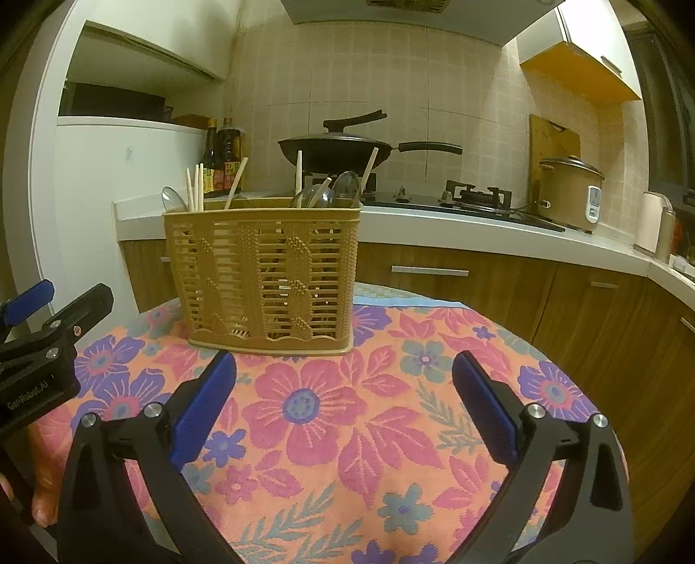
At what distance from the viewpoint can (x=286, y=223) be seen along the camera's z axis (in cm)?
20.5

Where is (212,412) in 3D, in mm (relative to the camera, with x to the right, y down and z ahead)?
(-48, 47, 78)

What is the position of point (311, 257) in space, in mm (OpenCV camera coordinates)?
(-29, -20, 221)

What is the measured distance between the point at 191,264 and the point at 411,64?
106.1 centimetres

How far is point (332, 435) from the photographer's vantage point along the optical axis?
176mm

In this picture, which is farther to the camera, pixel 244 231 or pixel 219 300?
pixel 219 300

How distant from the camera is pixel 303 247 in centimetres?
21.5

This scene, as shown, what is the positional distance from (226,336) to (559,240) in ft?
1.917

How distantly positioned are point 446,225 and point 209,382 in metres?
0.419

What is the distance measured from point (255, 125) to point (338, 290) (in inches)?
38.12

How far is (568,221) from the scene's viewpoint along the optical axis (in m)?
0.649

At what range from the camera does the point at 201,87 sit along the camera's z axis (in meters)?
0.786

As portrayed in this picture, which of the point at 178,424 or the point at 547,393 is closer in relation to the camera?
the point at 178,424

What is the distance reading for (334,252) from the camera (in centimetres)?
22.2

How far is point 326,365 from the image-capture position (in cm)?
24.9

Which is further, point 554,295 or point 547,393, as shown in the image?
point 554,295

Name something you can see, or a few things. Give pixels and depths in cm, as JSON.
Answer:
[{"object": "basket", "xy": [264, 277], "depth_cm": 22.5}]

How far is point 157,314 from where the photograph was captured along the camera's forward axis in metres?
0.298
